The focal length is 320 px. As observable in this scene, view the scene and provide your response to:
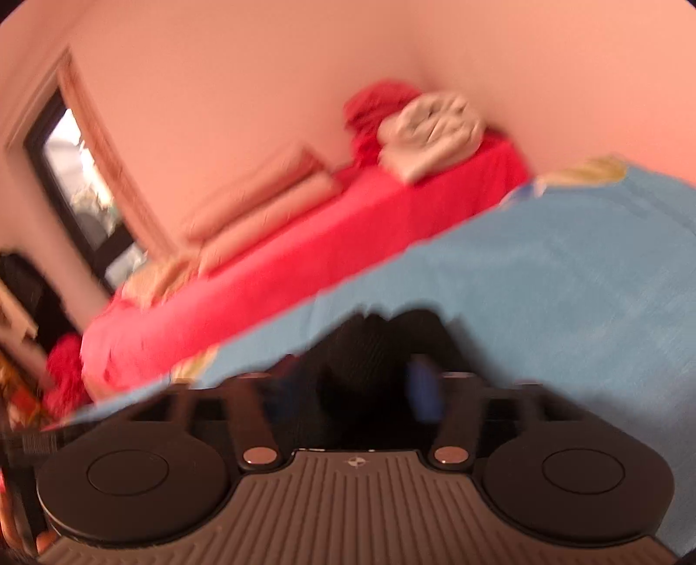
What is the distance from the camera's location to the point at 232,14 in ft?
3.25

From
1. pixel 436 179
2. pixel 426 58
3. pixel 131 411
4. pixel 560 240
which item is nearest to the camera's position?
pixel 131 411

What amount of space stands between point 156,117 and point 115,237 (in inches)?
35.98

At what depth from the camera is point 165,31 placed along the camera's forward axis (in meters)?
0.98

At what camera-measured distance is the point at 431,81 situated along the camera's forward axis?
106.1 centimetres

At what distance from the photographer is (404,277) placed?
0.32 metres

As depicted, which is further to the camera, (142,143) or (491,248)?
(142,143)

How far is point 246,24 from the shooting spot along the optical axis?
3.360 feet

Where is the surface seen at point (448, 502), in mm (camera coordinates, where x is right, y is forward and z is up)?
(16, 44, -37)

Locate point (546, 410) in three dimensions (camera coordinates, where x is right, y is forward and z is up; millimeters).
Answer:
(52, 71, -35)

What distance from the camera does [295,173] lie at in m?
0.86

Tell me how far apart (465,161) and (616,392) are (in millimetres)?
677

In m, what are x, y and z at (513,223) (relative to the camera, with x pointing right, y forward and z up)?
(0.157, 0.286, 0.056)

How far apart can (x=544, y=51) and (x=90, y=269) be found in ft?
8.36

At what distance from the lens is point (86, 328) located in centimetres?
168.2

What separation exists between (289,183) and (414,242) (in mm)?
394

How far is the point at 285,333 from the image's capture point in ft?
1.13

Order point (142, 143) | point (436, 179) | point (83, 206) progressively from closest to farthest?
1. point (436, 179)
2. point (142, 143)
3. point (83, 206)

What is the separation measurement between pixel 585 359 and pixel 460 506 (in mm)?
148

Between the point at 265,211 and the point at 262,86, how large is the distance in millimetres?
698

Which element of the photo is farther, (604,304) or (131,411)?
(604,304)

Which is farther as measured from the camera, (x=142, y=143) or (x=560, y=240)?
(x=142, y=143)

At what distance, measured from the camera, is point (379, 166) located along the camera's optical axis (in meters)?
1.00
